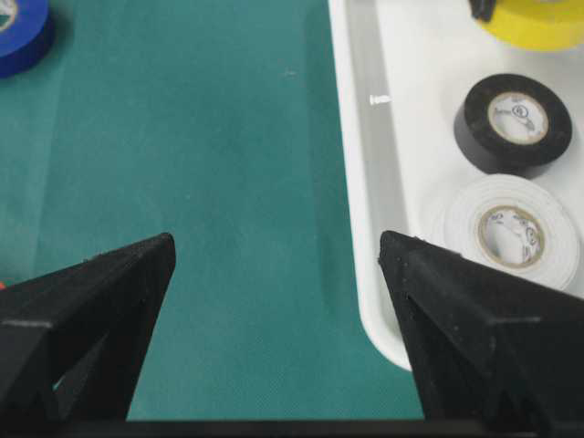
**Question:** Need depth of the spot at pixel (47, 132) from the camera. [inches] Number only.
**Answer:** 13.4

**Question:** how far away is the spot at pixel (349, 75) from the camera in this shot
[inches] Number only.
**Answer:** 12.8

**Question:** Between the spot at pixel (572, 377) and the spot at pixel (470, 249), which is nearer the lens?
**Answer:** spot at pixel (572, 377)

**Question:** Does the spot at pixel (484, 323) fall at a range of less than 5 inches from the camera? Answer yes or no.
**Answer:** yes

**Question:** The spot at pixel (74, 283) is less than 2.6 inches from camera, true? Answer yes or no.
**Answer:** no

